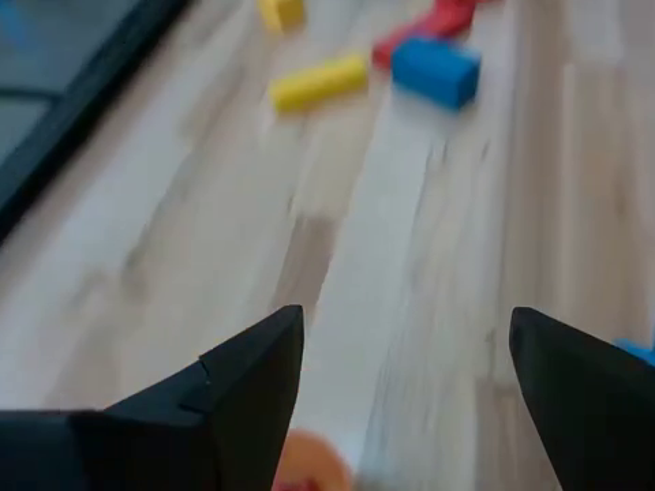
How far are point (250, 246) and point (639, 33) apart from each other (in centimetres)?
34.2

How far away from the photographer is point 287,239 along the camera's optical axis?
282 millimetres

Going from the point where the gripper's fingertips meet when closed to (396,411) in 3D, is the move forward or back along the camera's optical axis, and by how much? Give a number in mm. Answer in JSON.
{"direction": "forward", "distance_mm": 105}

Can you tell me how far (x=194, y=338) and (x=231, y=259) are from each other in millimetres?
53

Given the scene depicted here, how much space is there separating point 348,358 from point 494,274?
0.094 meters

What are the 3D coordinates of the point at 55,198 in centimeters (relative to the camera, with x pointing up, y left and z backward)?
(3.5, 19.9, -34.3)

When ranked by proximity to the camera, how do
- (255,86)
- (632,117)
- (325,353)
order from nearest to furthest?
(325,353)
(632,117)
(255,86)

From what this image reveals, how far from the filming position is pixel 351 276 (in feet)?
0.850

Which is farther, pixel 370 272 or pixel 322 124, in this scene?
pixel 322 124

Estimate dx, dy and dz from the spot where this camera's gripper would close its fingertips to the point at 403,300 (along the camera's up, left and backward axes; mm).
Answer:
(-11, -22, -136)

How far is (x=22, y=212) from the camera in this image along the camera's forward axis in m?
0.338

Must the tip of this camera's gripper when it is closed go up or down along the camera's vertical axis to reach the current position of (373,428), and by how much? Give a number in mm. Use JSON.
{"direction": "down", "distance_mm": 68}

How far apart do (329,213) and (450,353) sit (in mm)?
118

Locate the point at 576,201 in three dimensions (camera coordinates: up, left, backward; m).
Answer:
(0.027, -0.152, -0.256)

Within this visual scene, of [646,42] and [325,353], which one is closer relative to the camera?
[325,353]

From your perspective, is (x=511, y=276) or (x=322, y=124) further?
(x=322, y=124)

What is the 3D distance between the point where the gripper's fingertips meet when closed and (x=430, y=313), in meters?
0.135

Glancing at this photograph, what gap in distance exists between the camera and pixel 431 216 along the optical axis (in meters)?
0.271

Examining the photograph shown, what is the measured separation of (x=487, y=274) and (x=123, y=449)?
0.228 meters

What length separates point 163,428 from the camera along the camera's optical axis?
0.157ft

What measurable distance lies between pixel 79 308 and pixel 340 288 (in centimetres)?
16.2

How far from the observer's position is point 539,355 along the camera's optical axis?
8.6 cm

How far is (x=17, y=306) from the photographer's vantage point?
29.5 centimetres

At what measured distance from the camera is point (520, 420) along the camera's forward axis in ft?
0.651

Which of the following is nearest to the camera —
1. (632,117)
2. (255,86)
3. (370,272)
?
(370,272)

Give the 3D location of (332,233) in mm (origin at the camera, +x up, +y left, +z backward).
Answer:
(7, -4, -278)

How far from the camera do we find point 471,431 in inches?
7.90
